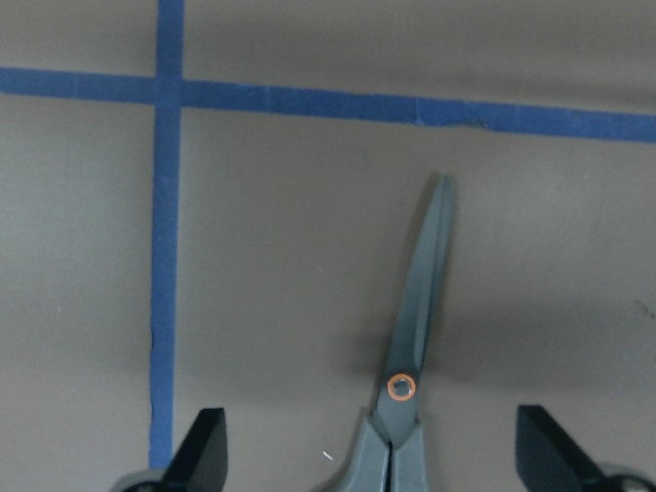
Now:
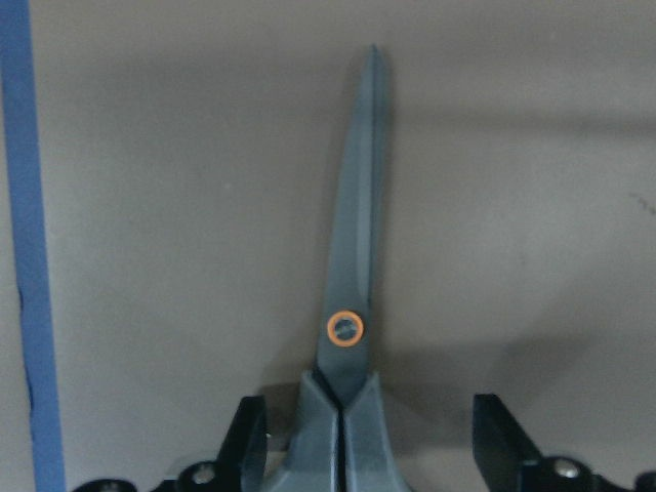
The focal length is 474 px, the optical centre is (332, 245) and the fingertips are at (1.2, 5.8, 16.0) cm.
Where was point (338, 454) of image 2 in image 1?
[386, 480]
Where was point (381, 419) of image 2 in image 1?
[422, 458]
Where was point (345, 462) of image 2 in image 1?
[391, 487]
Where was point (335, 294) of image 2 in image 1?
[396, 361]
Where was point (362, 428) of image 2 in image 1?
[407, 463]
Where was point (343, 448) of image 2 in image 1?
[391, 476]
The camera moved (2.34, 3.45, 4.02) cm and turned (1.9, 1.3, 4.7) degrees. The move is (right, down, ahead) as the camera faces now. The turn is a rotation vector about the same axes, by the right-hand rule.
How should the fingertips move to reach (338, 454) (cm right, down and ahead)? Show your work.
Same point in image 1: (386, 480)
Lens distortion: small
With the camera's turn undone = (386, 480) rotated by (-1.9, -1.3, -4.7) degrees = (396, 494)
Disparity in x = 396 - 338 = 58 px
Pixels from centre = 396 - 332 = 64 px
Depth = (focal length · move right - pixels from centre · move ahead) / disparity = (474 · 2.34 - 64 · 4.02) / 58 = (1109.16 - 257.28) / 58 = 851.88 / 58 = 14.7 cm
Right of the camera = (x - centre x) · depth / focal length = (338 - 332) · 14.7 / 474 = 0.2 cm
Down from the camera = (y - centre y) · depth / focal length = (454 - 245) · 14.7 / 474 = 6.5 cm
From the fingertips = (right, down, depth) - fingertips = (0.2, 6.5, 14.7) - (1.2, 5.8, 16.0) = (-1.0, 0.7, -1.3) cm
Is that point where the fingertips would close? yes
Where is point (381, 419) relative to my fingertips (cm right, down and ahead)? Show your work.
Same point in image 1: (422, 458)
Lens distortion: small
With the camera's turn undone = (422, 458) rotated by (-1.9, -1.3, -4.7) degrees = (430, 468)
Disparity in x = 430 - 381 = 49 px
Pixels from centre = 430 - 332 = 98 px
Depth = (focal length · move right - pixels from centre · move ahead) / disparity = (474 · 2.34 - 98 · 4.02) / 49 = (1109.16 - 393.96) / 49 = 715.2 / 49 = 14.6 cm
Right of the camera = (x - centre x) · depth / focal length = (381 - 332) · 14.6 / 474 = 1.5 cm
Down from the camera = (y - centre y) · depth / focal length = (419 - 245) · 14.6 / 474 = 5.4 cm
From the fingertips = (right, down, depth) - fingertips = (1.5, 5.4, 14.6) - (1.2, 5.8, 16.0) = (0.3, -0.4, -1.4) cm
Is that point where the fingertips would close? yes
